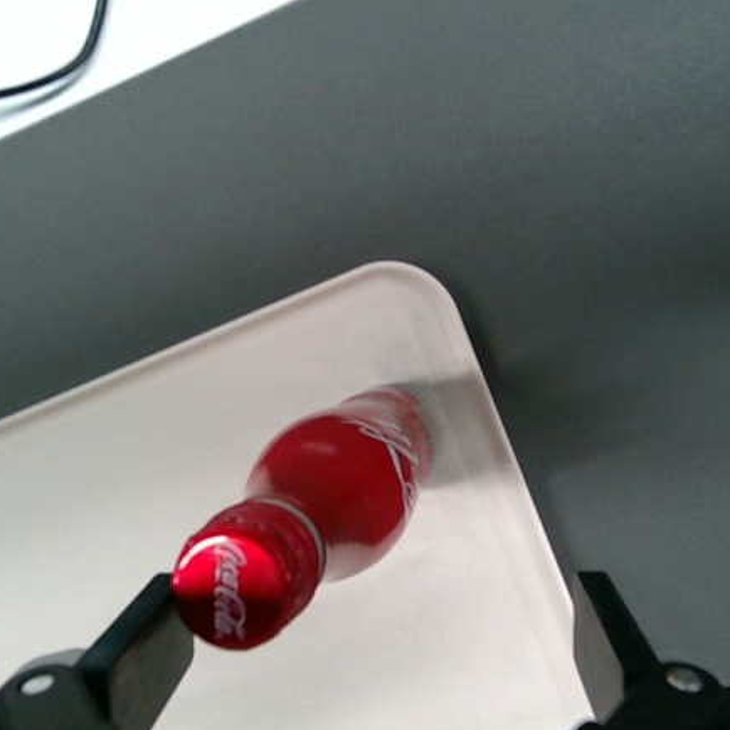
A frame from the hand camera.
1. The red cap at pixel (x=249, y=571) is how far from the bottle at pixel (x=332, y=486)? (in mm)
44 mm
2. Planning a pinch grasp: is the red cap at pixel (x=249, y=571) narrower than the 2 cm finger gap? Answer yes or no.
no
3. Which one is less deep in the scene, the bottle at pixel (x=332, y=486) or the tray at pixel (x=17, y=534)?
the bottle
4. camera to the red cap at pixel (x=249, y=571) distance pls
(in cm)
12.7 cm
